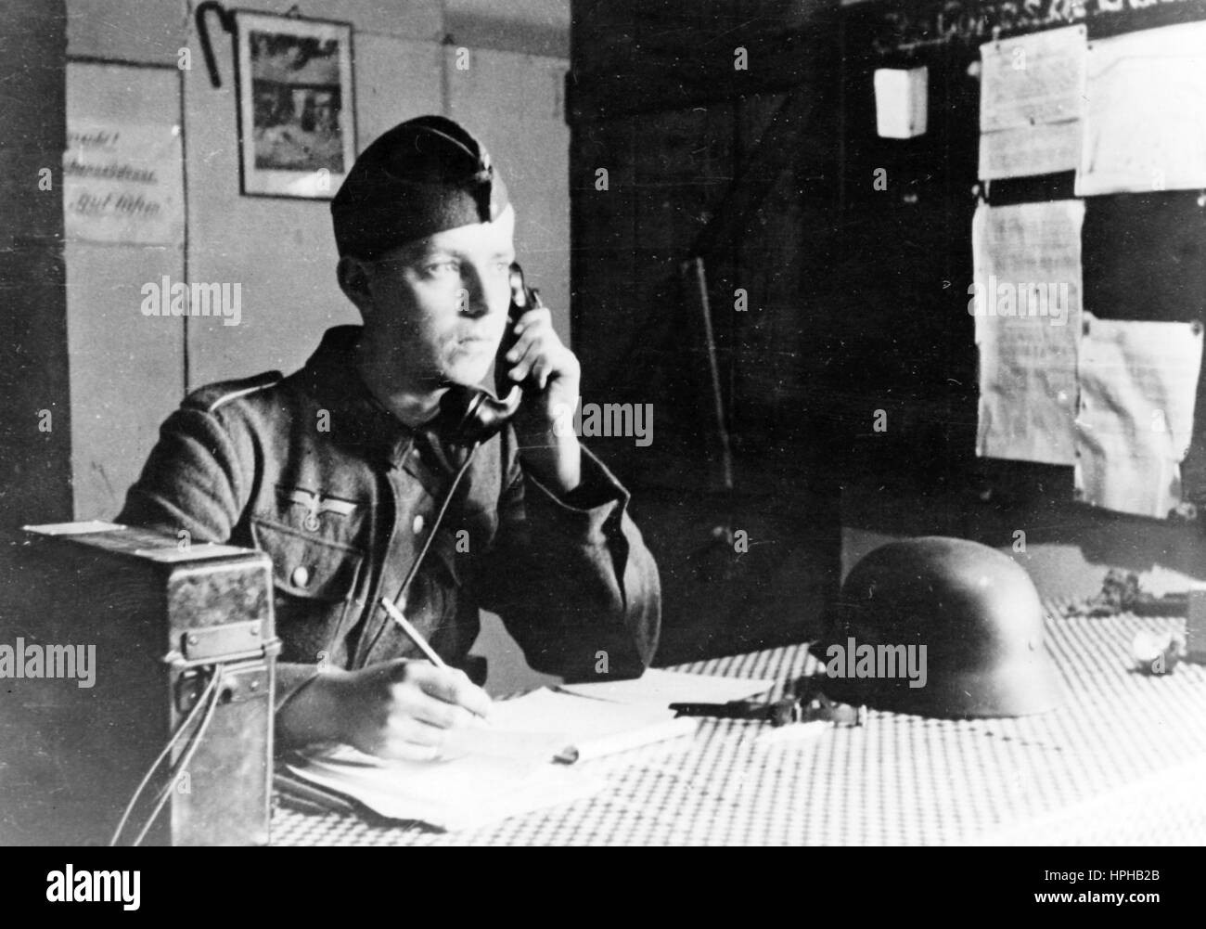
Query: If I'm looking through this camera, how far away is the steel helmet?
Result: It's roughly 1.94 m from the lens.
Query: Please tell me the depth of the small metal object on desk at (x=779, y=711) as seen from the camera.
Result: The camera is 1.92 m from the small metal object on desk at (x=779, y=711).
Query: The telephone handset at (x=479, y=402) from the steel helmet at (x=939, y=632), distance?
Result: Looks like 0.60 m.
